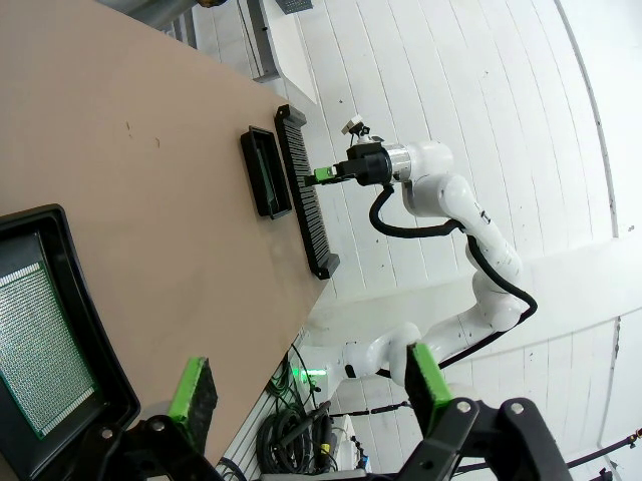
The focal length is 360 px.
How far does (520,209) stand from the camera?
1949 millimetres

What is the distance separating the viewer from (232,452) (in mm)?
653

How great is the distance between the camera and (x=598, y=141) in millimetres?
1745

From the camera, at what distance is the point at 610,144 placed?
67.66 inches

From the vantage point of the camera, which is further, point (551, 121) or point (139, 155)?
point (551, 121)

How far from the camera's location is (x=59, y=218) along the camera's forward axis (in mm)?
227

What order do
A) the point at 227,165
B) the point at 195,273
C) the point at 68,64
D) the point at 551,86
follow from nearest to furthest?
the point at 68,64 → the point at 195,273 → the point at 227,165 → the point at 551,86

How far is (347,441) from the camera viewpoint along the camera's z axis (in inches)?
47.34

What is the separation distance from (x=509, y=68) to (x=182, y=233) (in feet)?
7.085

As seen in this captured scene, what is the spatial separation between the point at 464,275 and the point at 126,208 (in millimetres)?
1995

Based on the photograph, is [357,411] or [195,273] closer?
[195,273]

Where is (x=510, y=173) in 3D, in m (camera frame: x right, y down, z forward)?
(1.124, -0.426, 1.925)

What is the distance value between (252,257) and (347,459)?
0.914m

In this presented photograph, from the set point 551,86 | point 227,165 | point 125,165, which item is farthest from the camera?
point 551,86

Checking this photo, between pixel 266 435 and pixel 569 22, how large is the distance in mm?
2725

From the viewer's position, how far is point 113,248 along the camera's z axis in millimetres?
318

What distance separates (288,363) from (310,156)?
4.705 feet

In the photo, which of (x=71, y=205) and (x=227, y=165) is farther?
(x=227, y=165)

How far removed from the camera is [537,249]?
77.19 inches

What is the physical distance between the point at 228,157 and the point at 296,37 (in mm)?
1184

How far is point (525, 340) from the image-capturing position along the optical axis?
1.994m

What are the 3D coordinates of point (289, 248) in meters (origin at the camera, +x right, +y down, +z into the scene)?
(-0.071, 0.005, 0.826)

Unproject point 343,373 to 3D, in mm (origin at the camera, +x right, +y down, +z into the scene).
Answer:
(72, 398, 1085)
